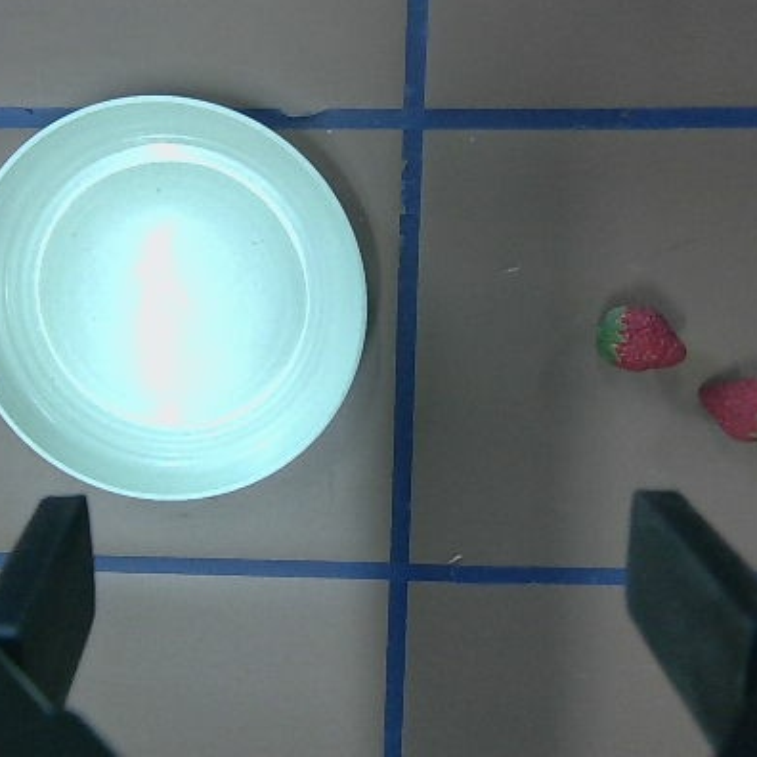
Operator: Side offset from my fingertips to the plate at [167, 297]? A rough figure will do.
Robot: left by 81 millimeters
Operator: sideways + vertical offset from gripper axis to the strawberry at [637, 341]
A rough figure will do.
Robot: right by 142 millimeters, then down by 35 millimeters
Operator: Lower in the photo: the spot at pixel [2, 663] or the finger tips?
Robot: the spot at pixel [2, 663]
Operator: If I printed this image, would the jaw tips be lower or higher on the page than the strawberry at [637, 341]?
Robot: lower
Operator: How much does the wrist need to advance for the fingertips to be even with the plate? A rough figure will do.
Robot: 284 millimeters
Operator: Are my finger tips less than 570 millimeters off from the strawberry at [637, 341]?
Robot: yes
